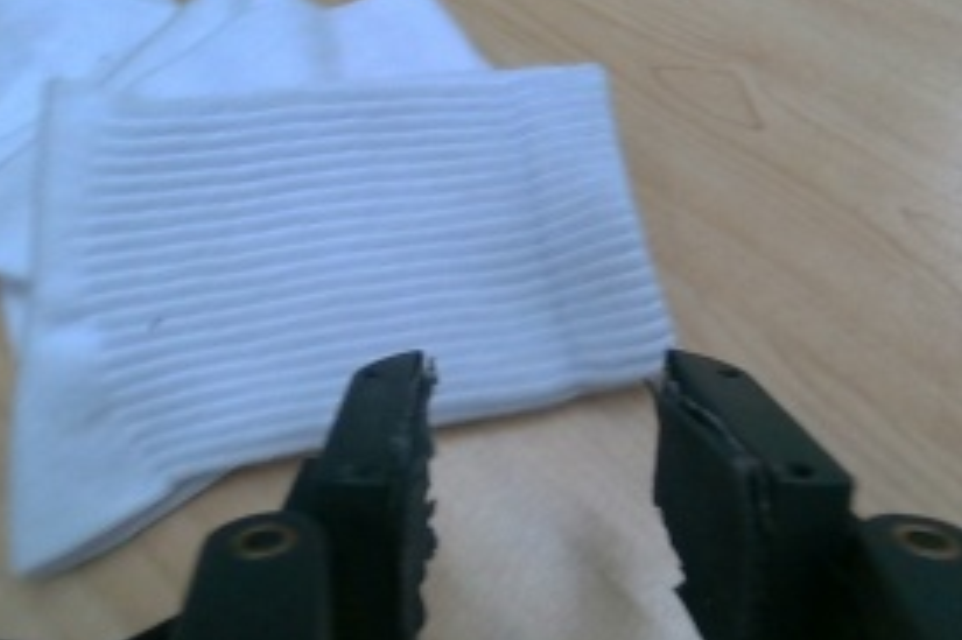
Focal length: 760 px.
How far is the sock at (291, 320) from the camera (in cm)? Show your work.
Real span ≈ 12.7 cm
Endpoints: (28, 331), (664, 305)
Apparent span = √((664 − 28)² + (331 − 305)²) = 637 px
Depth = focal length × real span ÷ apparent span = 760 × 12.7 ÷ 637 = 15.2 cm
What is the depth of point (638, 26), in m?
0.198
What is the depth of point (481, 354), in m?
0.149
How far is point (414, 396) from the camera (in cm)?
9.2
